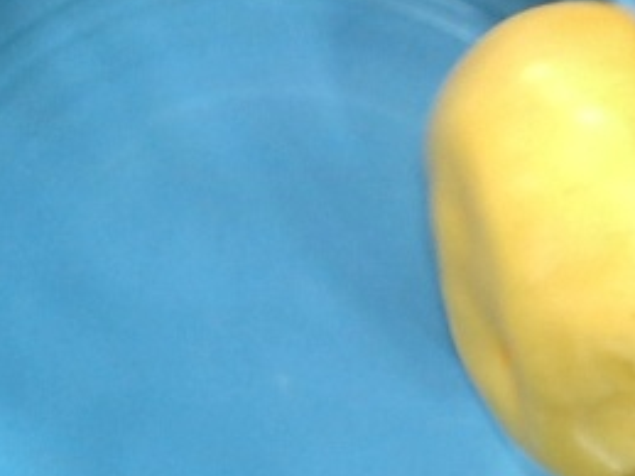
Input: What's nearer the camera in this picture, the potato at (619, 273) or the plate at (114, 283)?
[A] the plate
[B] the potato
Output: B
